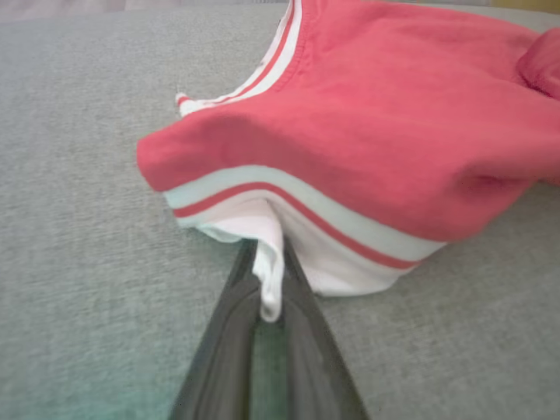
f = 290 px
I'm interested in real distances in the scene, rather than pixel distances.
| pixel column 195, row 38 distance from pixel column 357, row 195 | 7.1 inches |
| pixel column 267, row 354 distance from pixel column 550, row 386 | 3.5 inches |
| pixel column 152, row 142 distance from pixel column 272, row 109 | 1.4 inches |
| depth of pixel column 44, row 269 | 3.5 inches |
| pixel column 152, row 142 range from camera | 3.2 inches |
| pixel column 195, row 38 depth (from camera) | 7.7 inches |
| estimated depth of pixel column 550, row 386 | 3.3 inches |
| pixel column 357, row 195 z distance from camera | 3.2 inches |
